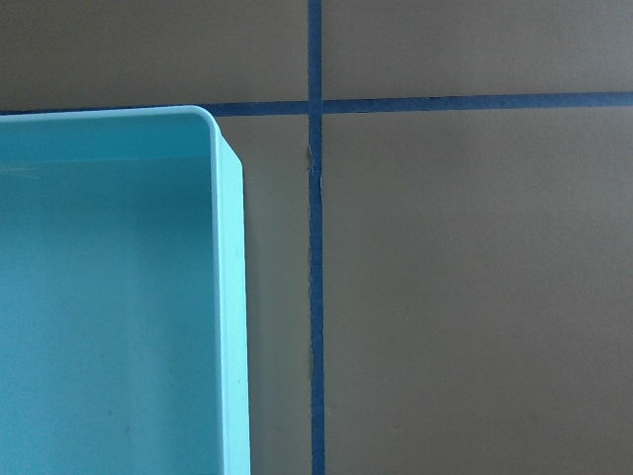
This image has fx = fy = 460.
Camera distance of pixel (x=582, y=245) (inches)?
That's 13.3in.
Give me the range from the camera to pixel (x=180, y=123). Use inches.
The depth is 10.3in.
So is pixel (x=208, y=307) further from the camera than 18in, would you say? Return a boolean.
False
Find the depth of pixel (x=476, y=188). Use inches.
Looks like 13.4in.
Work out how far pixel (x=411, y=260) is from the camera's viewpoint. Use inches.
Pixel (x=411, y=260) sits about 13.6in away.
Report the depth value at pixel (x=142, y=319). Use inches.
Its depth is about 14.0in.
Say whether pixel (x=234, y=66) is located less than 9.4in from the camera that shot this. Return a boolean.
False
